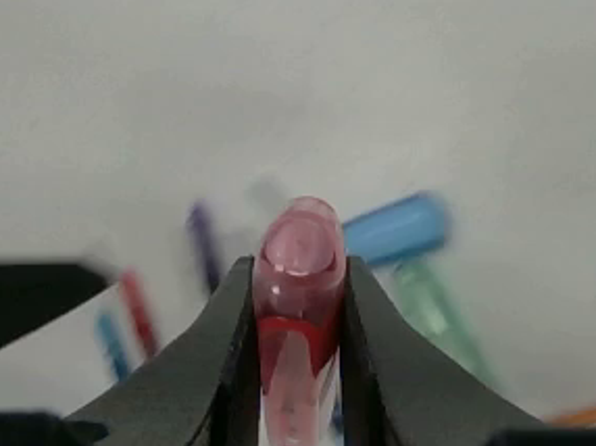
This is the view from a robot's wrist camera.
Of the point at [490, 194] and the pink highlighter at [299, 242], the more remote from the camera is the point at [490, 194].
Between the pink highlighter at [299, 242] and the point at [490, 194], the distance is 26 cm.
The point at [317, 136] is farther from the camera than the point at [21, 292] by 22 cm.
